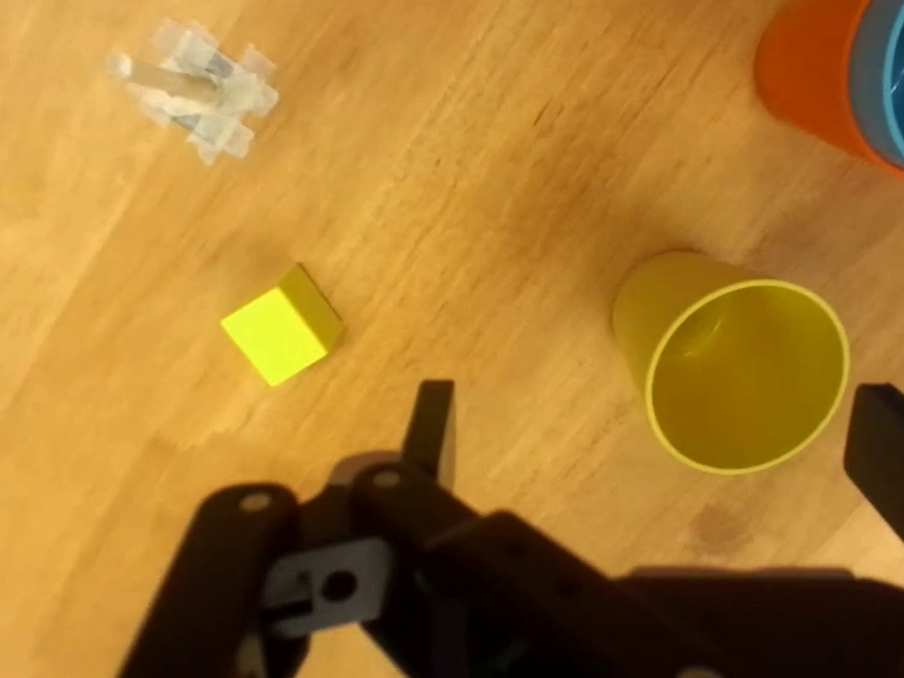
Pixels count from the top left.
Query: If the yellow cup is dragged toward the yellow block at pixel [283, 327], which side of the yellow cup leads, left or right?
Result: Left
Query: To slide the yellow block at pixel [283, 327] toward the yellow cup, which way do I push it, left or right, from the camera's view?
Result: Right
